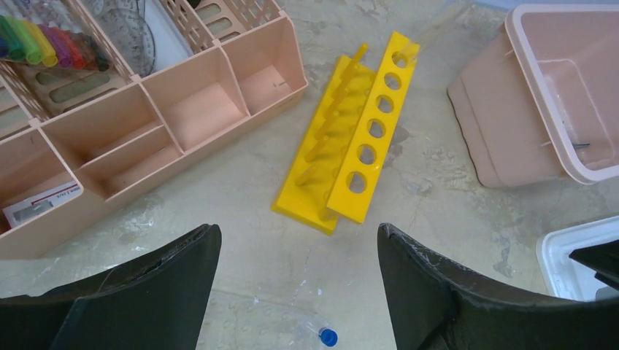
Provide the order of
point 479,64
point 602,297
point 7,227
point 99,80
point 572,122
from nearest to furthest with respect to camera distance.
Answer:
point 7,227 < point 99,80 < point 479,64 < point 602,297 < point 572,122

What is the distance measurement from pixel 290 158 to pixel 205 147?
10.4 cm

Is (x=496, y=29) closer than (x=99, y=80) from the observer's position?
No

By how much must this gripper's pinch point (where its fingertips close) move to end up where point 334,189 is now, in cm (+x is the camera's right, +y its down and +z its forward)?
(2.6, -1.4, 14.1)

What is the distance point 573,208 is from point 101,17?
0.708 meters

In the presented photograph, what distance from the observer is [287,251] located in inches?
13.95

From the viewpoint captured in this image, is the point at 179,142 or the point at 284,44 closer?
the point at 179,142

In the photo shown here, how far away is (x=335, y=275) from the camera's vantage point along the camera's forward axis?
36.3 cm

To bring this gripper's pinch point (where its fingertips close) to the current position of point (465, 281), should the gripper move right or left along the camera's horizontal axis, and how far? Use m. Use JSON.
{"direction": "right", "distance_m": 0.046}

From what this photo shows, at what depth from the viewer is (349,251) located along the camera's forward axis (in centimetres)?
37.5

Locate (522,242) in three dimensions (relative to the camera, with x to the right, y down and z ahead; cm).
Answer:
(30.4, 9.4, 45.3)

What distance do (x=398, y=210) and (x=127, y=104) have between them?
12.77 inches

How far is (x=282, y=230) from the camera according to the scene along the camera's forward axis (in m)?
0.359

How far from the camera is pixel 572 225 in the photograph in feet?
1.613

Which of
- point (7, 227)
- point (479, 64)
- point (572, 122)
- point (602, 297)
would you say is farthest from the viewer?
point (572, 122)

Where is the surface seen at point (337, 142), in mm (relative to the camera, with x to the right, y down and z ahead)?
(28, -43, 381)

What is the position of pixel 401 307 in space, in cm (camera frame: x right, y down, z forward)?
(3.1, 4.6, 11.0)

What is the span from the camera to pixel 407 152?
435mm

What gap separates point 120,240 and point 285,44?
272mm

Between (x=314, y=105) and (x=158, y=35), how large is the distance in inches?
7.58

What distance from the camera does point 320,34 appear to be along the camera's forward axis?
0.443m

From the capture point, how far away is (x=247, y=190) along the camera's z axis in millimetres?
358

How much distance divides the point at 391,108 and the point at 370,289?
0.211 m

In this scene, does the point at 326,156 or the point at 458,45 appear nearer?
the point at 326,156

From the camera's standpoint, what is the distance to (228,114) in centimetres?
34.4

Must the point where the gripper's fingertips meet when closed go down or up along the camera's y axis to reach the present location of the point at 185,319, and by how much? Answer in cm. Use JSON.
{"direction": "down", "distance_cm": 2.3}

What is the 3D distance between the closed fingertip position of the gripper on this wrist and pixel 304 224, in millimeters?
221
